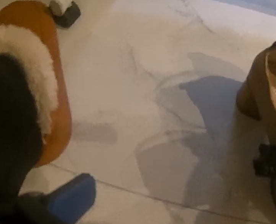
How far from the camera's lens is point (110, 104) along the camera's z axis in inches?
15.43

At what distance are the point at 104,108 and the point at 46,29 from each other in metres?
0.141

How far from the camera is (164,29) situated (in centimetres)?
44.1

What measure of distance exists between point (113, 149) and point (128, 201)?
0.070 meters

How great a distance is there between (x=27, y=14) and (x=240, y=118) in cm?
33.3

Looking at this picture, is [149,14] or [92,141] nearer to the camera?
[92,141]

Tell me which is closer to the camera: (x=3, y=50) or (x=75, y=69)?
(x=3, y=50)

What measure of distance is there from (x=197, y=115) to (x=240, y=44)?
14.4 centimetres

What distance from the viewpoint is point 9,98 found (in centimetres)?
26.0

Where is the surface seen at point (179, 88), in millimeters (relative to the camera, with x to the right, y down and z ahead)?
(57, -33, 395)

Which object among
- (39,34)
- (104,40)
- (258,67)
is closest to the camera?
(258,67)

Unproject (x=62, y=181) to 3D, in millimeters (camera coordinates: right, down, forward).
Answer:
(-99, 89, 352)

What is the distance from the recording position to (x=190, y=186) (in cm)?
33.7

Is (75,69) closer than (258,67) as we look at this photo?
No

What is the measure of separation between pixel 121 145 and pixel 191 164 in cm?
9.3

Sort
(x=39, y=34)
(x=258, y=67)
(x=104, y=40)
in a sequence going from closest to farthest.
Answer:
1. (x=258, y=67)
2. (x=39, y=34)
3. (x=104, y=40)

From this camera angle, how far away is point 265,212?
0.314m

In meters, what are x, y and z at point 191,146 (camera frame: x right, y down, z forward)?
(0.068, 0.044, 0.359)

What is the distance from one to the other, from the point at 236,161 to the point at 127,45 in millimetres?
234

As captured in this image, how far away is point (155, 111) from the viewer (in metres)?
0.383

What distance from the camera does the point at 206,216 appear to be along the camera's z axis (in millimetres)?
320

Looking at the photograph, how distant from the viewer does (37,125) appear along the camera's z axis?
30.9 centimetres

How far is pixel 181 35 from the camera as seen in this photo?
0.434 m
